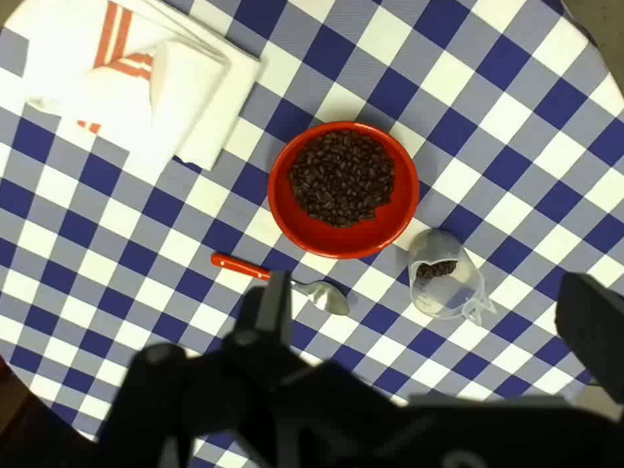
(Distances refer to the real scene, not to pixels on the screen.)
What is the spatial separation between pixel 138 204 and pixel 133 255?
0.078 metres

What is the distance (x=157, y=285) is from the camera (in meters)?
0.670

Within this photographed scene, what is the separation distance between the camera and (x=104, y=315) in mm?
701

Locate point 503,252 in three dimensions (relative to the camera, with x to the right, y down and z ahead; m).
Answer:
(0.246, 0.024, 0.615)

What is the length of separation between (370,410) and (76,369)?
2.584 feet

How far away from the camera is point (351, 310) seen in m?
0.673

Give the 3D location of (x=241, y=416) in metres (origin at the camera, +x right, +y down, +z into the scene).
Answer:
(-0.017, 0.044, 0.117)

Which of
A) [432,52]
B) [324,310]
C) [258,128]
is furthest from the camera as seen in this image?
[324,310]

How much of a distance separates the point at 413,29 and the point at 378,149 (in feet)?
0.413

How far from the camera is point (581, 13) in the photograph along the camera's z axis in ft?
3.933

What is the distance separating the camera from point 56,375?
76.9cm

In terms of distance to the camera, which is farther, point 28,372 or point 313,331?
point 28,372

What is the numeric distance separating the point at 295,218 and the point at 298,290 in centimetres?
12.8

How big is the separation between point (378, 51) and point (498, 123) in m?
0.156

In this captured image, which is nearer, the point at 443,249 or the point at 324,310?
the point at 443,249

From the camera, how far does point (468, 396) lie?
2.446 feet

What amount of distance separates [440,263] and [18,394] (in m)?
1.709

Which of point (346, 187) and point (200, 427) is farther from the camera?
point (346, 187)

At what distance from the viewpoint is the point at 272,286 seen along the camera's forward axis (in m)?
0.144

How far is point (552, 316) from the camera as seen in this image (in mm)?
662

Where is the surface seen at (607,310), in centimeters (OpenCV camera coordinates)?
(8.1, 2.1, 13.0)

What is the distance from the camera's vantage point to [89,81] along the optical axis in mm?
519

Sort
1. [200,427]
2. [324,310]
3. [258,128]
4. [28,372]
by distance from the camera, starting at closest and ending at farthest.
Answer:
[200,427] → [258,128] → [324,310] → [28,372]
